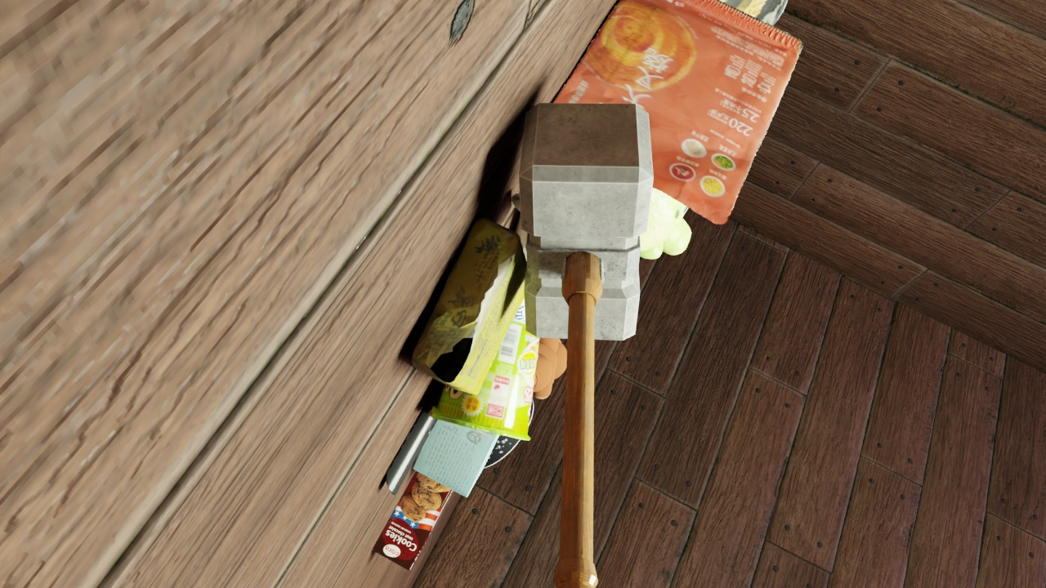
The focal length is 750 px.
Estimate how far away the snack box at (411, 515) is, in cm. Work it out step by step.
Edge pixels: (433, 480), (390, 560)
Actual size ≈ 11.4 cm
Apparent size = √((433 - 390)² + (560 - 480)²) = 91 px
Depth = focal length × actual size / apparent size = 750 × 11.4 / 91 = 94.0 cm
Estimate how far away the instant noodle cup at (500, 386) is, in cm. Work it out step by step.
Edge pixels: (521, 307), (521, 440)
Actual size ≈ 12.8 cm
Apparent size = 440 - 307 = 133 px
Depth = focal length × actual size / apparent size = 750 × 12.8 / 133 = 72.2 cm
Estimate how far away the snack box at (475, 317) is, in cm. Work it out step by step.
Edge pixels: (512, 231), (441, 382)
Actual size ≈ 13.2 cm
Apparent size = √((512 - 441)² + (382 - 231)²) = 167 px
Depth = focal length × actual size / apparent size = 750 × 13.2 / 167 = 59.3 cm
